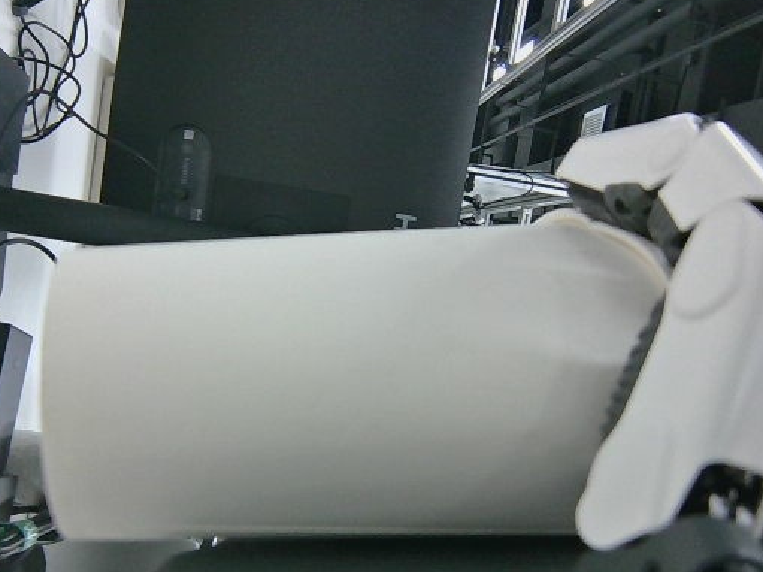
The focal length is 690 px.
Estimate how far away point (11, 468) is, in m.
0.699
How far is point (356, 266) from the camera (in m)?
0.118
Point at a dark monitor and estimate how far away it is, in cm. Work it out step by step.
Pixel: (329, 88)
Endpoints: (112, 106), (475, 106)
Apparent size = 475 - 112 = 363 px
True size ≈ 31.5 cm
Depth = focal length · true size / apparent size = 690 · 31.5 / 363 = 59.9 cm
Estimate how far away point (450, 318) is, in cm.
11.2
